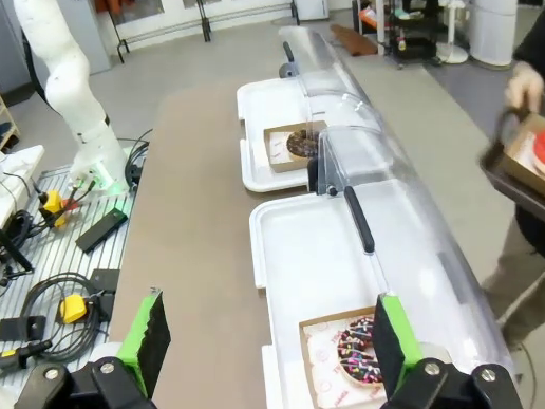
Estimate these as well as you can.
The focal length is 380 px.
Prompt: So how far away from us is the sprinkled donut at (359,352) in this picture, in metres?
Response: ~0.45 m

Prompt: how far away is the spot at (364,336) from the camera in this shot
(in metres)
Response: ~0.47 m

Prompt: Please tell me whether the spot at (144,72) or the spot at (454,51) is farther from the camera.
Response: The spot at (144,72)

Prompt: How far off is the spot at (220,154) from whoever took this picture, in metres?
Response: ~0.86 m

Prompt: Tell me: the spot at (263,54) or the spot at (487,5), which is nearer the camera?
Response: The spot at (487,5)

